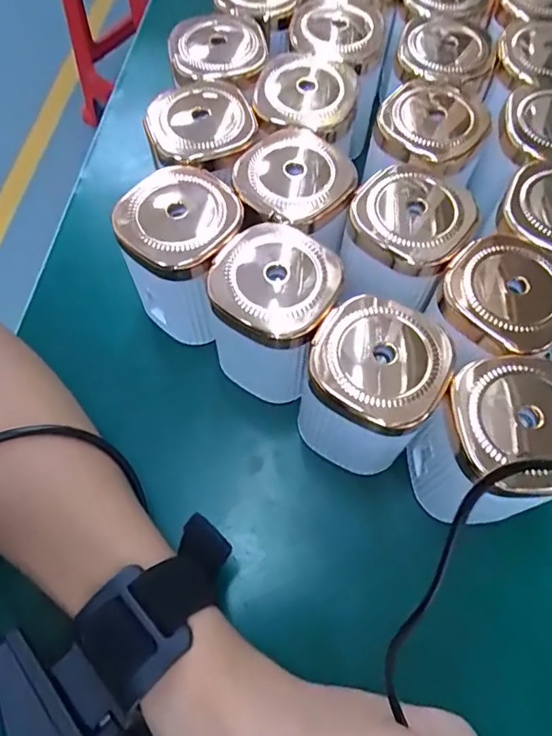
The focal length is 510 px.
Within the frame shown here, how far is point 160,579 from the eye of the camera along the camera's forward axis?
0.598 ft

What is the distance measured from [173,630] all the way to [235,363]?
5.24 inches

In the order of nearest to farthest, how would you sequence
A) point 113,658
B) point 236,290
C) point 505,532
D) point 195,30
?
point 113,658, point 236,290, point 505,532, point 195,30

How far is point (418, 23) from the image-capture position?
31.7 cm

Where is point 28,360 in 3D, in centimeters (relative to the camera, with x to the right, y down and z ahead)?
(-11.2, -0.3, 23.3)

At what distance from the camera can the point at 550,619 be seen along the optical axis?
233 millimetres

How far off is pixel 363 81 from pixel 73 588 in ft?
0.982

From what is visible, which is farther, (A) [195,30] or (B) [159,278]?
(A) [195,30]

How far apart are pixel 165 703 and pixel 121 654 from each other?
21 mm

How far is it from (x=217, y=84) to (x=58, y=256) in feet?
0.479

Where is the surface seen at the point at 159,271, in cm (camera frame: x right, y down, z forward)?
(-5.3, -4.4, 23.3)

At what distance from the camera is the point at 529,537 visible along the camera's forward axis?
0.794ft

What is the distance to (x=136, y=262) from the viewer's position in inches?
9.29

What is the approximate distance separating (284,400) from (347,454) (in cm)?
4.3

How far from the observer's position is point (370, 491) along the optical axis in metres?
0.268

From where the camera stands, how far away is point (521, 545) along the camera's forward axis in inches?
9.58

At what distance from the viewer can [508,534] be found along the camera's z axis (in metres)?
0.246

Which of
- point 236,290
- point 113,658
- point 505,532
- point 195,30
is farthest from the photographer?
point 195,30

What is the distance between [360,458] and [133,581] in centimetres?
12.4

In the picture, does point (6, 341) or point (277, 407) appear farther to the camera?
point (277, 407)

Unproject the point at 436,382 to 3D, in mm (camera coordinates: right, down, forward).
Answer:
(63, 6, 199)

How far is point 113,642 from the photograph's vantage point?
17.1 centimetres
